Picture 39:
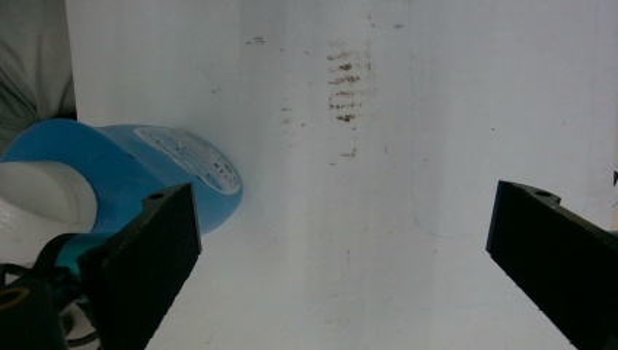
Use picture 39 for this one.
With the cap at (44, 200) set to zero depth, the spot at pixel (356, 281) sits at 211 mm.
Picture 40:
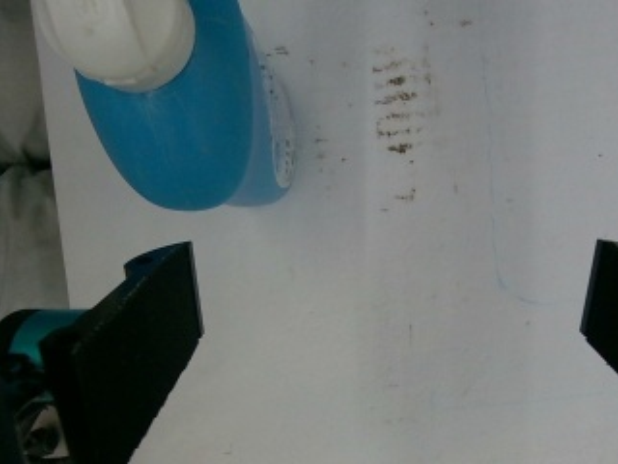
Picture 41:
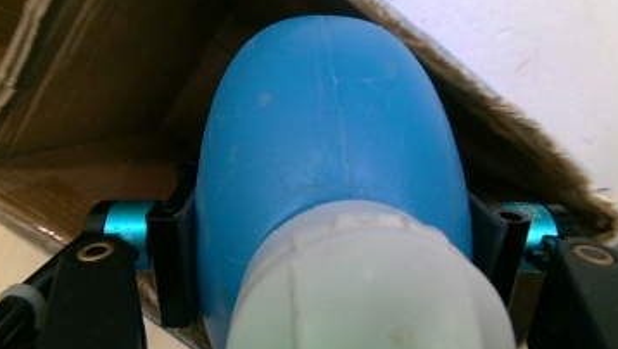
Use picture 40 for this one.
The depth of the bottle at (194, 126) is 127 mm.
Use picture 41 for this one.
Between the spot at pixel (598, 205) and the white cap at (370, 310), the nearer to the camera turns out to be the white cap at (370, 310).
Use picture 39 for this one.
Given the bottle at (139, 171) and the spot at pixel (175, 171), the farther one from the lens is the spot at pixel (175, 171).
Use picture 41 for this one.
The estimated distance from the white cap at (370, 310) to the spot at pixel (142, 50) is 144 mm.
